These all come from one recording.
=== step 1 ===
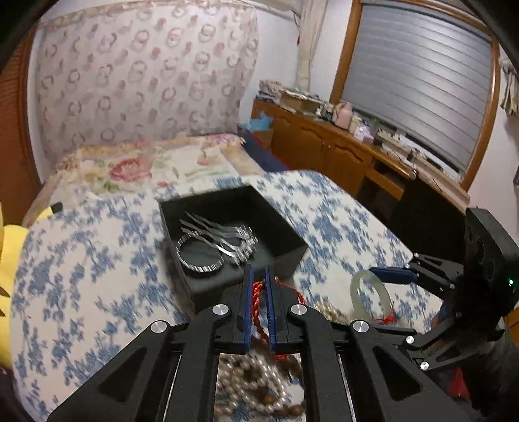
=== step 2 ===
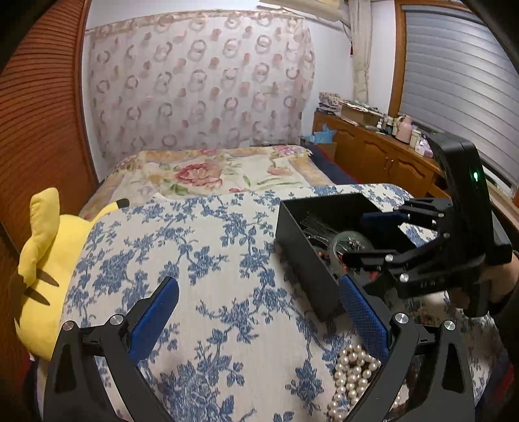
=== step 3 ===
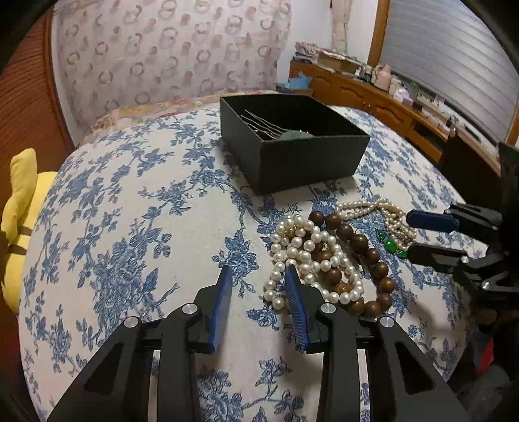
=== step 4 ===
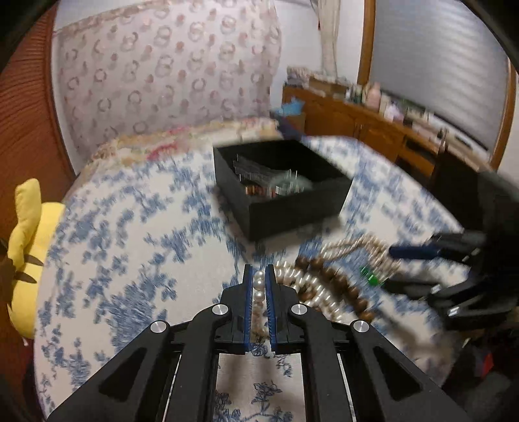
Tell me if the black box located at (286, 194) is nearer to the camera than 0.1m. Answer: nope
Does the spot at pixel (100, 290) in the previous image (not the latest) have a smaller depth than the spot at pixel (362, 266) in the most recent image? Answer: yep
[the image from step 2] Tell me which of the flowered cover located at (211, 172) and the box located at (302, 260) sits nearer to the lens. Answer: box
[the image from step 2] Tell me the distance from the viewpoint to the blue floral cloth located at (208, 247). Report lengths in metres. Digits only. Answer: 0.238
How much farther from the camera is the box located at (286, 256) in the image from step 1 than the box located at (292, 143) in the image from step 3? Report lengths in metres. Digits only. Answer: 0.041
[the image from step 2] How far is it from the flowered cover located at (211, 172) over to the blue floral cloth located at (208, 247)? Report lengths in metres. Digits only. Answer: 0.876
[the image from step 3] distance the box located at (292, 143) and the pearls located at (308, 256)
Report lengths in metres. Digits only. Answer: 0.086
